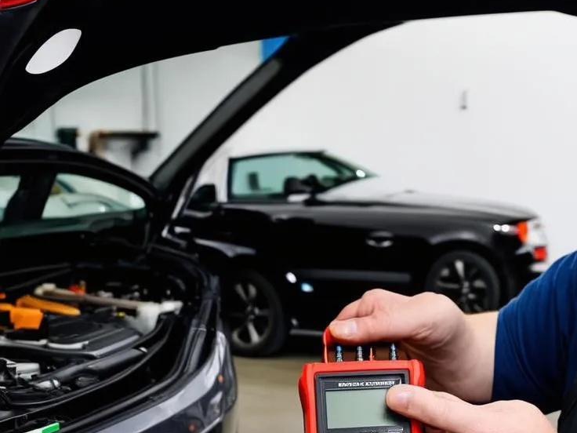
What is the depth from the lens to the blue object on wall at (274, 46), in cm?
750.0
